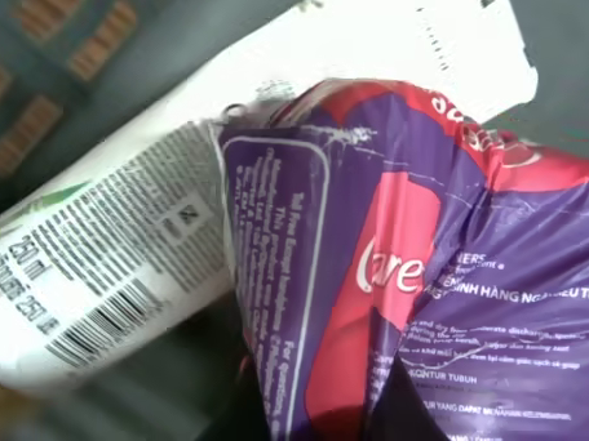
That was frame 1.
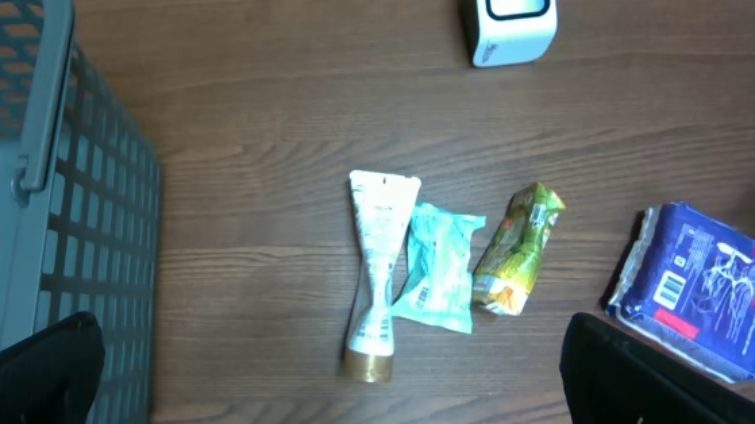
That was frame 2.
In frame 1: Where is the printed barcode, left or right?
left
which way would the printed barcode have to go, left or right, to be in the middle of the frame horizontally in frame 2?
left
